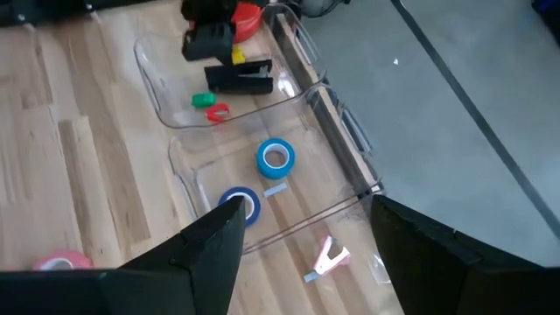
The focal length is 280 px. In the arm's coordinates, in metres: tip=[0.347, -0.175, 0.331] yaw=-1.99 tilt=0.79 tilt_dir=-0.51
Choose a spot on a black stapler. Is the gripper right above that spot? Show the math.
Black stapler: at (241, 79)
Where the gripper would land: (270, 265)
Gap right in the picture ≈ -0.062 m
Gap up in the picture ≈ 0.301 m
Picture right, in the arm's axes = (cos(yaw), sin(yaw)) = (cos(-1.99), sin(-1.99)) = (-0.407, -0.913)
Picture up, in the arm's axes = (-sin(yaw), cos(yaw)) = (0.913, -0.407)
Move = gap right × picture right + gap up × picture up = -0.062 × (-0.407, -0.913) + 0.301 × (0.913, -0.407) = (0.300, -0.066) m
Target = tip + move = (0.347, -0.175) + (0.300, -0.066) = (0.647, -0.241) m
Length of the move = √(0.300² + (-0.066)²) = 0.307 m
Lined up (within 0.02 m)? 0.307 ≥ 0.02, so no
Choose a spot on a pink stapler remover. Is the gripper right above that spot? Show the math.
Pink stapler remover: at (328, 256)
Where the gripper would land: (270, 265)
Gap right in the picture ≈ 0.089 m
Gap up in the picture ≈ 0.014 m
Picture right, in the arm's axes = (cos(yaw), sin(yaw)) = (cos(-1.99), sin(-1.99)) = (-0.407, -0.913)
Picture up, in the arm's axes = (-sin(yaw), cos(yaw)) = (0.913, -0.407)
Move = gap right × picture right + gap up × picture up = 0.089 × (-0.407, -0.913) + 0.014 × (0.913, -0.407) = (-0.023, -0.087) m
Target = tip + move = (0.347, -0.175) + (-0.023, -0.087) = (0.324, -0.262) m
Length of the move = √((-0.023)² + (-0.087)²) = 0.090 m
Lined up (within 0.02 m)? 0.090 ≥ 0.02, so no
